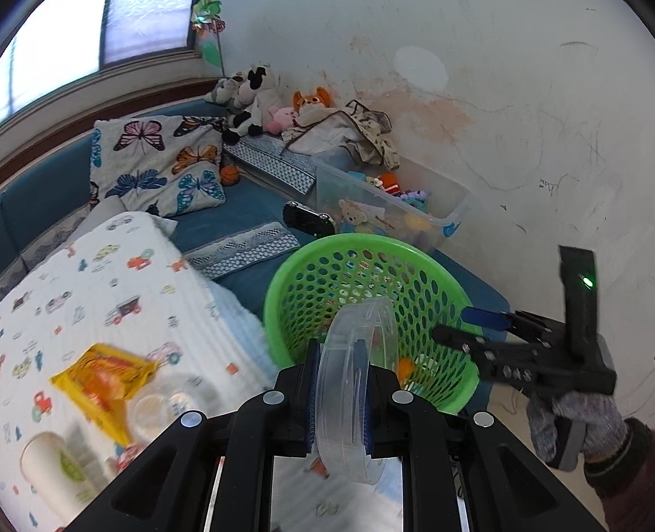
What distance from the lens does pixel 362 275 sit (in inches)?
16.47

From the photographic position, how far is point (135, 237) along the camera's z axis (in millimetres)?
332

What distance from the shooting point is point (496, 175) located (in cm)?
66.4

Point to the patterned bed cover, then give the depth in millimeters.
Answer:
(117, 280), 274 millimeters

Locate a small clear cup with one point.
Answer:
(161,408)

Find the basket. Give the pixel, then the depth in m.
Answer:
(369,250), 0.388 m

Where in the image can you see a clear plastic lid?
(356,376)

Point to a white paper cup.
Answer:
(52, 467)

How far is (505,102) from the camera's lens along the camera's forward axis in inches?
20.92

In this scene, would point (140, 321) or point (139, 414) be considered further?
point (140, 321)

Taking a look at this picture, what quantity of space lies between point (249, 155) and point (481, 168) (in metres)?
0.879

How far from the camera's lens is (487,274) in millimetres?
827

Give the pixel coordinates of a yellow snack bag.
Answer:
[104,376]

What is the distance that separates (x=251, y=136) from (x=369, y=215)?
2.228ft

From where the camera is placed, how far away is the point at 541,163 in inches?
21.45

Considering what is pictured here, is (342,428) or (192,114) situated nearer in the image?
(342,428)

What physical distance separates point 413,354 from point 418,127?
0.715 meters

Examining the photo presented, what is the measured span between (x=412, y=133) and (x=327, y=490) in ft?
3.060

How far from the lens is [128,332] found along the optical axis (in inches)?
8.96

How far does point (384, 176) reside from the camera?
0.869 metres

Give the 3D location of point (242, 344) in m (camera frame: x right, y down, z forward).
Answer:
(-0.084, 0.076, 0.246)

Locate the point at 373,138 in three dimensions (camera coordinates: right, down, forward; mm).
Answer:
(146, -416, 795)
